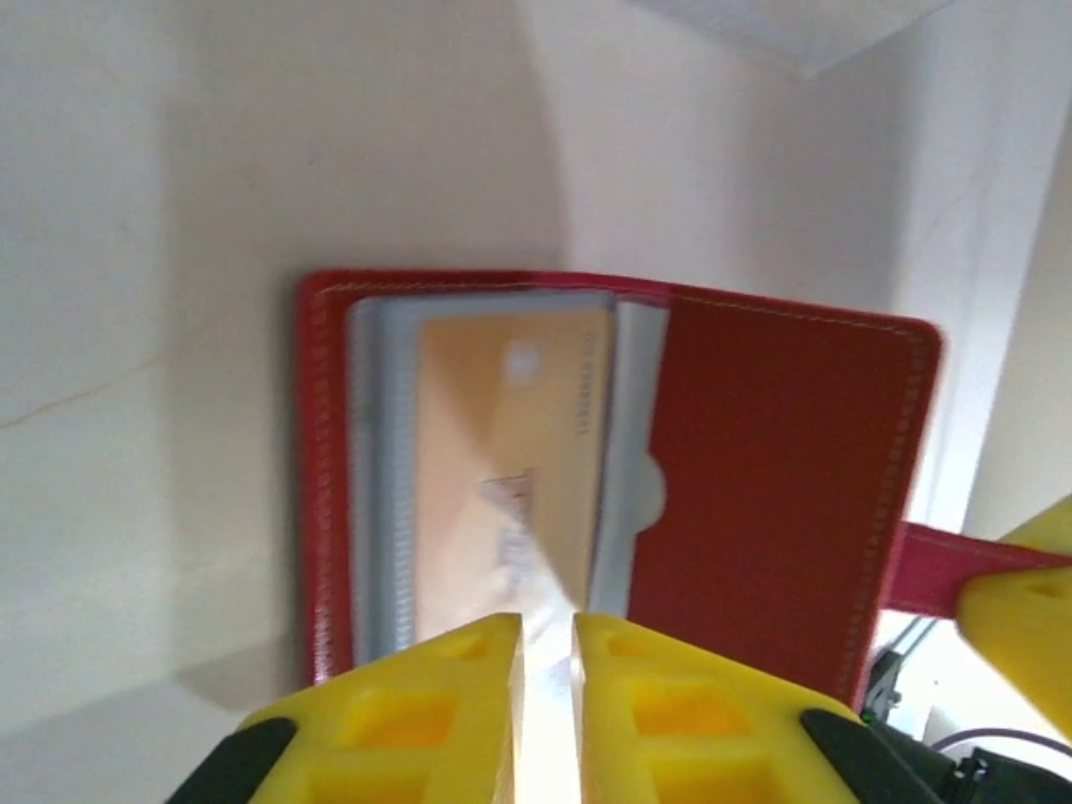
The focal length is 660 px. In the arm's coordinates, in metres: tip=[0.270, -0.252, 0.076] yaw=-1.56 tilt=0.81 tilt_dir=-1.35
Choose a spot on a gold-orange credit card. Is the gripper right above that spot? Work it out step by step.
Gold-orange credit card: at (505, 436)
Going straight down, the gripper lands at: (387, 547)
Gap right in the picture ≈ 0.028 m
Gap up in the picture ≈ 0.014 m
Picture right, in the arm's axes = (cos(yaw), sin(yaw)) = (cos(-1.56), sin(-1.56)) = (0.011, -1.000)
Picture up, in the arm's axes = (-sin(yaw), cos(yaw)) = (1.000, 0.011)
Move = gap right · picture right + gap up · picture up = 0.028 · (0.011, -1.000) + 0.014 · (1.000, 0.011) = (0.014, -0.028) m
Target = tip + move = (0.270, -0.252) + (0.014, -0.028) = (0.284, -0.280) m
Distance to move = √(0.014² + (-0.028)²) = 0.031 m
Lined up (within 0.02 m)? 0.031 ≥ 0.02, so no
